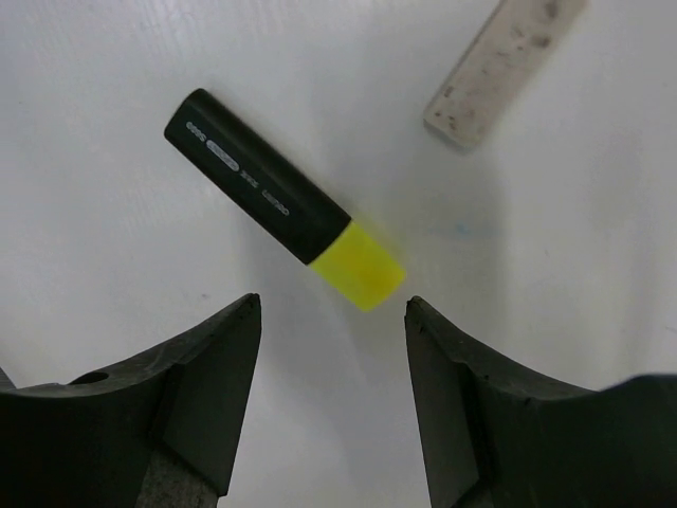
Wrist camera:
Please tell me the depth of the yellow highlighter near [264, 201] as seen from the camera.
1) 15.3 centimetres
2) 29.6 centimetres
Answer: 1) 15.3 centimetres
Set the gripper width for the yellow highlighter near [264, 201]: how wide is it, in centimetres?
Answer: 2.5 centimetres
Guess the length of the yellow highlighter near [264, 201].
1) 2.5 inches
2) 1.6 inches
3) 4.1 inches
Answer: 3) 4.1 inches
